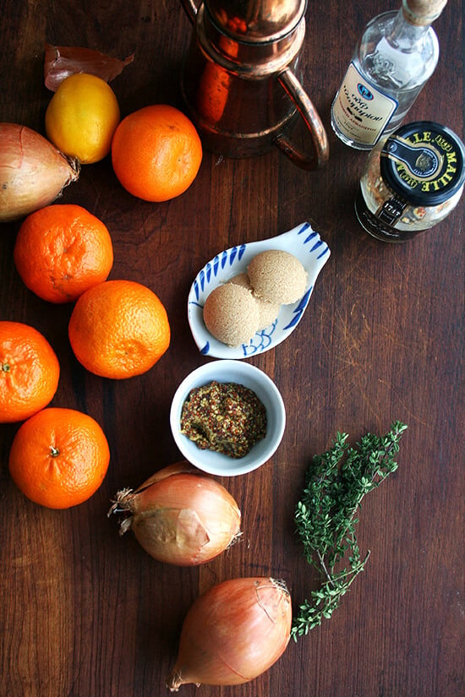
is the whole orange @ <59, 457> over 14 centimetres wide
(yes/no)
No
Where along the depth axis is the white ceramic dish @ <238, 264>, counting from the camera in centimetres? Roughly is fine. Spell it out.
Seventy-seven centimetres
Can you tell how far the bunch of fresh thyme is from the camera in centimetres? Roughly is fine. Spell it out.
Seventy-four centimetres
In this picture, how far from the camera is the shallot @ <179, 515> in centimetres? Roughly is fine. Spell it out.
Seventy-one centimetres
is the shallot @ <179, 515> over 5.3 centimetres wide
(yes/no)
Yes
